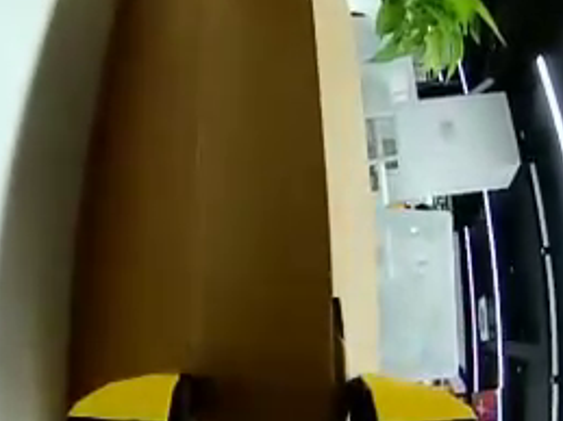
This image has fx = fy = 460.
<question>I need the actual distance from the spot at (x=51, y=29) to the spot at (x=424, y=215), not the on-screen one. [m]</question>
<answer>1.182</answer>
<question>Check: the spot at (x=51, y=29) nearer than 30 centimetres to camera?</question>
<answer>Yes</answer>
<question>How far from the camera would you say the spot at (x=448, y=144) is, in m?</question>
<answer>5.600</answer>
